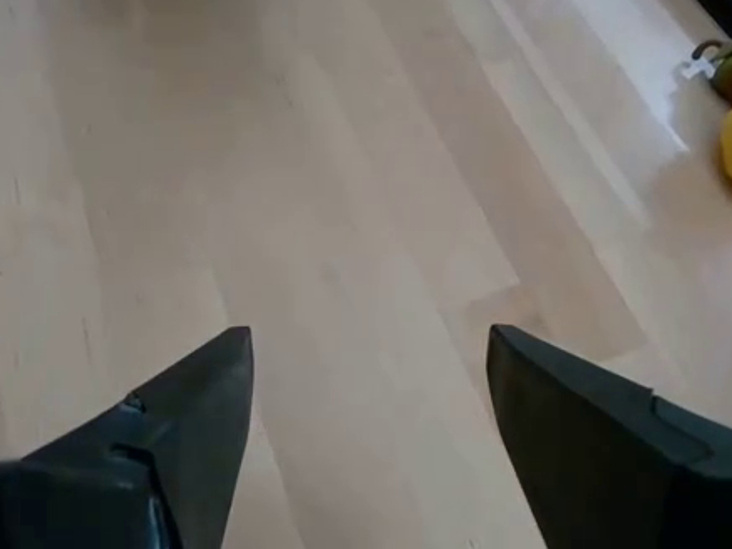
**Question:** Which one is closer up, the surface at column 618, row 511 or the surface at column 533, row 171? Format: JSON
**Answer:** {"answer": "surface at column 618, row 511"}

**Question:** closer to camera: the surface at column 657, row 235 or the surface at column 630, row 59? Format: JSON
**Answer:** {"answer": "surface at column 657, row 235"}

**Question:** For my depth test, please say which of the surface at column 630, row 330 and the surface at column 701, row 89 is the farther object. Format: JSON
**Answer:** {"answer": "surface at column 701, row 89"}

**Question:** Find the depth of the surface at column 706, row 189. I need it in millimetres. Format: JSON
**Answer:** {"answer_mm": 325}

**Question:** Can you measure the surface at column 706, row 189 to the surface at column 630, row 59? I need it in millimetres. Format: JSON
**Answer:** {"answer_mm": 99}

